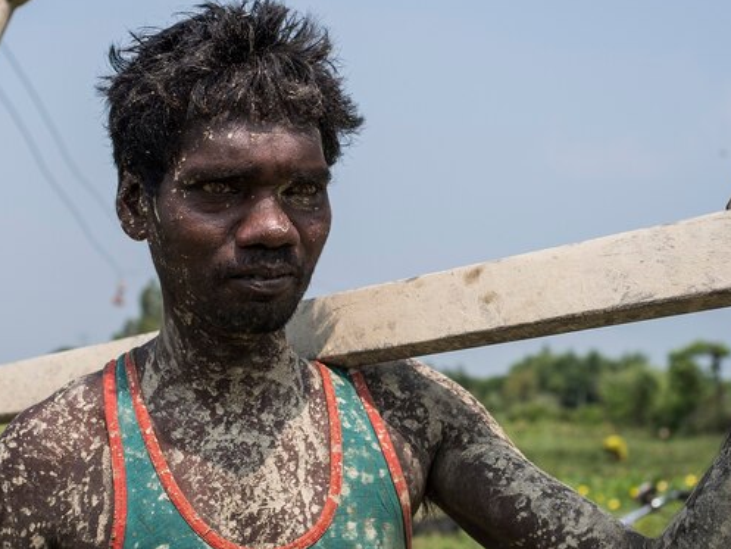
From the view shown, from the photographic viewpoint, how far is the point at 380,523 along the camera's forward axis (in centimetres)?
180

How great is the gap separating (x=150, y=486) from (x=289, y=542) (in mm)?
227

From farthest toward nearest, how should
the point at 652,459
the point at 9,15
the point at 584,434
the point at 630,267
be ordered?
the point at 584,434 > the point at 652,459 > the point at 9,15 > the point at 630,267

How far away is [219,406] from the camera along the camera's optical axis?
1.90m

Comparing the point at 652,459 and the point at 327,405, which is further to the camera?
the point at 652,459

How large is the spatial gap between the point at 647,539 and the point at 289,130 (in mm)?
811

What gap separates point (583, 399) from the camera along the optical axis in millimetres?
53676

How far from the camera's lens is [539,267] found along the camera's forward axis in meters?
1.77

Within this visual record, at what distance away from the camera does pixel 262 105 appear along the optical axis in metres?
1.77

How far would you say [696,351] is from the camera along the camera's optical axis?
36.5 m

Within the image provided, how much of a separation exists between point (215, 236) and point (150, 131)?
0.21 metres

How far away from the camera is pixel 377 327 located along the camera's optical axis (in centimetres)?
193

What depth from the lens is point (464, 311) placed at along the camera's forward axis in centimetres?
183

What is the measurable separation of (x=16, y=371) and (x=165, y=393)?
0.75 metres

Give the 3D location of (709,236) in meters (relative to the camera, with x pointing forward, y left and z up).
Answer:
(1.62, -0.46, 0.05)

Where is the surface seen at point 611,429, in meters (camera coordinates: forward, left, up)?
(33.72, -6.96, -4.39)

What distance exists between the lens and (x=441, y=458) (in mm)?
1972

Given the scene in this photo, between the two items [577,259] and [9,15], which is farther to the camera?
[9,15]

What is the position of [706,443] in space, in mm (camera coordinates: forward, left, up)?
(26915, -7689, -3826)

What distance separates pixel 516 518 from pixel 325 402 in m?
0.36

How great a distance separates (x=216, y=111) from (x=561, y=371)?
181 ft

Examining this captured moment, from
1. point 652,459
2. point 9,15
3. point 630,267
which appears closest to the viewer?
point 630,267
